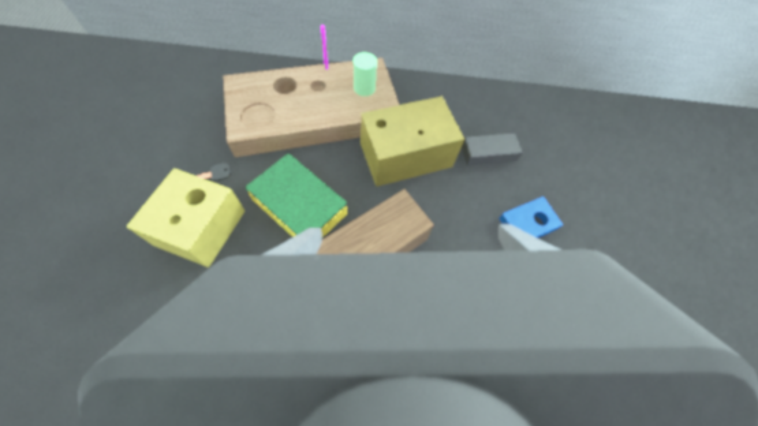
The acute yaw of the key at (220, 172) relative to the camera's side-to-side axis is 21°.
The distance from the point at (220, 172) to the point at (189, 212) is 9cm.
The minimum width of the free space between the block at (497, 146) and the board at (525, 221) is 6cm.
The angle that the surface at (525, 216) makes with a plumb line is 90°.
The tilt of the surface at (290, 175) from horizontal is 0°.
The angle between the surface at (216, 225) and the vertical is 0°.
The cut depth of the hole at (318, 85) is 1cm.
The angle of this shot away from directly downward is 25°.
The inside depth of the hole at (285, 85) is 3cm.
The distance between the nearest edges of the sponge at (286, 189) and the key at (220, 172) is 4cm.
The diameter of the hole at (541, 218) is 2cm.
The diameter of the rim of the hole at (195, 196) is 2cm.
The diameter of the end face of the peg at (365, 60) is 3cm.
